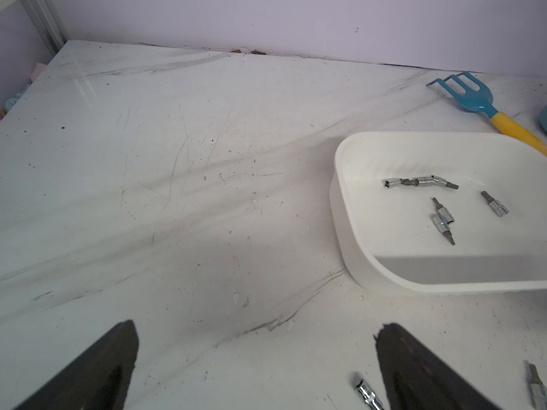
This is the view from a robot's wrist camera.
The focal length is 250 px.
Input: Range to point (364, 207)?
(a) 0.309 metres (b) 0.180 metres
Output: (a)
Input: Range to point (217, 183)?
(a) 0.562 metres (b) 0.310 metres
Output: (b)
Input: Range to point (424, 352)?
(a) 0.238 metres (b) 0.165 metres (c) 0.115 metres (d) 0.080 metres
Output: (d)
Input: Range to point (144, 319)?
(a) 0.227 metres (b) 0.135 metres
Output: (a)
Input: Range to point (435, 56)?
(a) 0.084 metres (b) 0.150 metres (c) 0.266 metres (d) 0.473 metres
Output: (d)
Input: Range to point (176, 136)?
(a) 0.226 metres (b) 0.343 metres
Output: (b)
